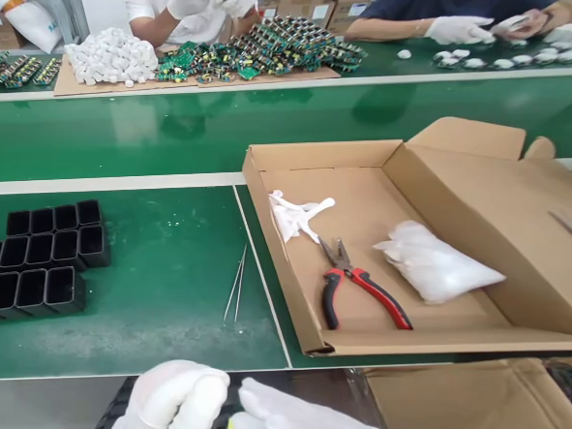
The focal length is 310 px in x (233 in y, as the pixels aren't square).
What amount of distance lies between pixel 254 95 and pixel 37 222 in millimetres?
824

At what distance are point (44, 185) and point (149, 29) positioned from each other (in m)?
0.743

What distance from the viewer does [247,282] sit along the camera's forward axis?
41.2 centimetres

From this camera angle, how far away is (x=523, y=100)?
1.564 meters

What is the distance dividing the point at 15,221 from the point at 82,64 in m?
0.671

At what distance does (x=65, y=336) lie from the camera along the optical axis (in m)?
0.292

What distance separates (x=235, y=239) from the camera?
17.94 inches

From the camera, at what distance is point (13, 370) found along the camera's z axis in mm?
251

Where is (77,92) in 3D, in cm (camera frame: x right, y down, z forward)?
(-49.9, -41.3, 64.6)

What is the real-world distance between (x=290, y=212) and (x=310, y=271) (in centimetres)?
11.6

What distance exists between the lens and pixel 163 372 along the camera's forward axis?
18.3 cm

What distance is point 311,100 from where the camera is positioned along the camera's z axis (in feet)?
4.069

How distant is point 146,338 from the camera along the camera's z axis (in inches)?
12.68

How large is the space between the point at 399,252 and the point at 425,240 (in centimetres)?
3.4

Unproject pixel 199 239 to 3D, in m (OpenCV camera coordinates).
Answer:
(-0.121, 0.048, 0.439)

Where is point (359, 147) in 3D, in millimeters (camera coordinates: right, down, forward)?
(114, -153, 615)

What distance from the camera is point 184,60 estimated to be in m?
0.784
